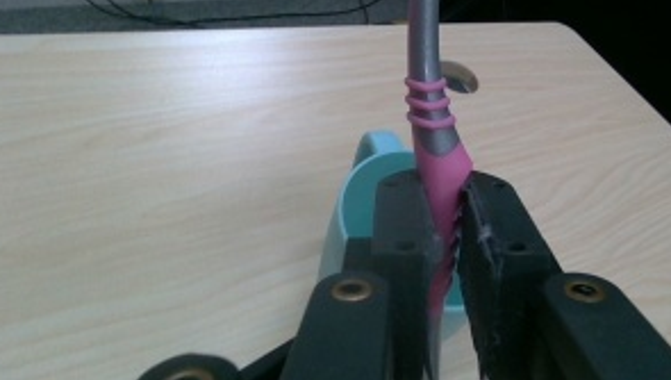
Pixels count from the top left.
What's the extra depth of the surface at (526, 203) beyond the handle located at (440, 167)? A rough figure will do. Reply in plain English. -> Along the optical axis, the surface at (526, 203) is offset behind the handle located at (440, 167) by 0.29 meters.
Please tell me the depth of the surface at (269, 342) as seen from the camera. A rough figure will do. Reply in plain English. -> The z-distance from the camera to the surface at (269, 342) is 0.27 meters.
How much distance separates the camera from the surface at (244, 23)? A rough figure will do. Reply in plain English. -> In camera coordinates, the surface at (244, 23) has a depth of 1.57 meters.
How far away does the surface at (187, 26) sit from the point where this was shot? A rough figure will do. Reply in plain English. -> The surface at (187, 26) sits 1.50 meters from the camera.
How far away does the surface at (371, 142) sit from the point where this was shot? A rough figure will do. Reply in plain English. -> The depth of the surface at (371, 142) is 0.26 meters.
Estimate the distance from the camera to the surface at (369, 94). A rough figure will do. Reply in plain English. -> The surface at (369, 94) is at a depth of 0.43 meters.
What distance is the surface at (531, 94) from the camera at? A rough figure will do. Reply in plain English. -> The surface at (531, 94) appears at a camera distance of 0.49 meters.
